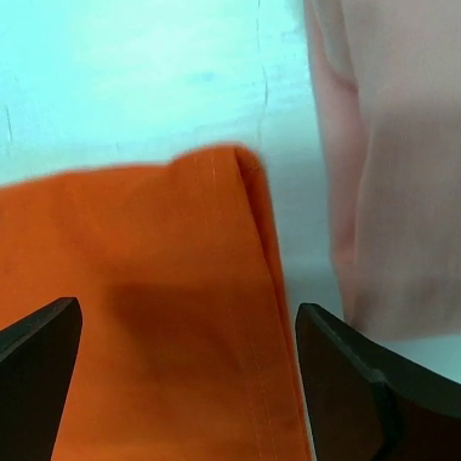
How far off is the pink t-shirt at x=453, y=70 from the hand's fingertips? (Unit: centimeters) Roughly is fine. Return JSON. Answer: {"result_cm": 10}
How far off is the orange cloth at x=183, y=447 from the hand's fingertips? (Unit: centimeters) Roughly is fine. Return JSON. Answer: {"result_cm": 7}
